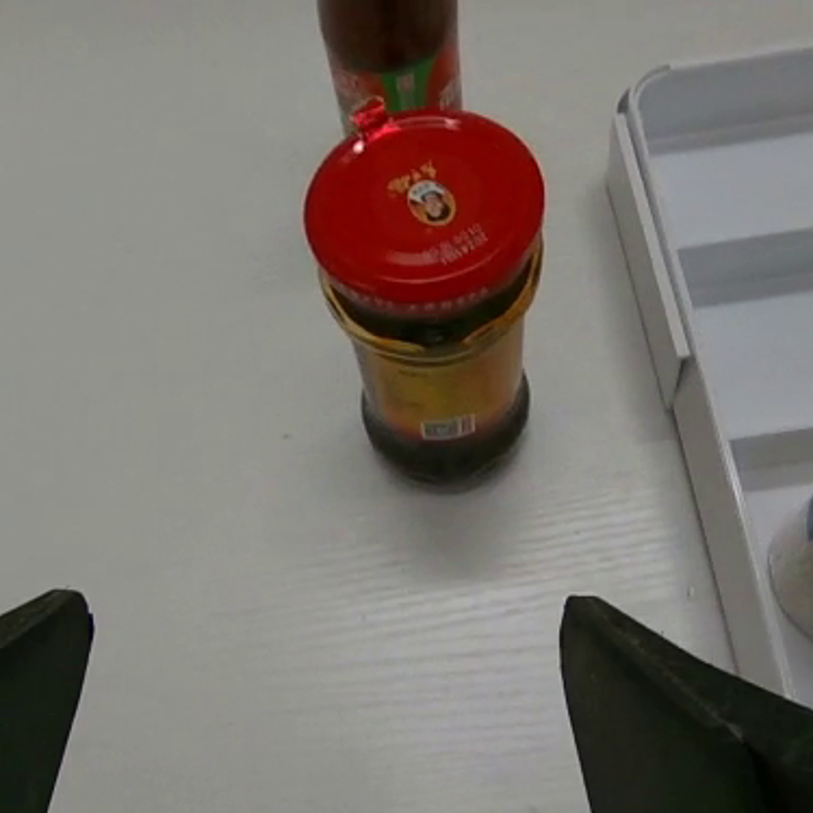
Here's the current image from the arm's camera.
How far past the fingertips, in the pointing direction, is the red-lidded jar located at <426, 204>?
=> The remaining forward travel before the fingers are even with the red-lidded jar located at <426, 204> is 127 millimetres.
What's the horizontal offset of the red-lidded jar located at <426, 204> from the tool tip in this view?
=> Seen from the wrist camera, the red-lidded jar located at <426, 204> is offset from the fingertips by 25 millimetres to the right.
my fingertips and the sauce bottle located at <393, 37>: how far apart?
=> Distance from the fingertips to the sauce bottle located at <393, 37>: 248 millimetres.
